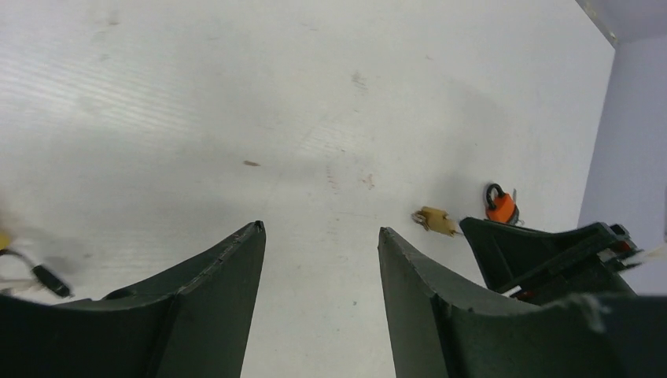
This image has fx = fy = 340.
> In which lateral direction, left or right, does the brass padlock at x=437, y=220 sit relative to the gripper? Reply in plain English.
Aligning the TCP with the brass padlock at x=437, y=220 requires a shift to the right.
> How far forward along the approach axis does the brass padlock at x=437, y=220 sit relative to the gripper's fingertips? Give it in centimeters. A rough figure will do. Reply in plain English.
The fingertips would draw level with the brass padlock at x=437, y=220 after a forward move of 14 cm.
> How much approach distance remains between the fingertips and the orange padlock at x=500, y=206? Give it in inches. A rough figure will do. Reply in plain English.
Ignoring sideways offset, the orange padlock at x=500, y=206 is ahead of the fingertips along the approach axis by 8 in.
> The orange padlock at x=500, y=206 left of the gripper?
no
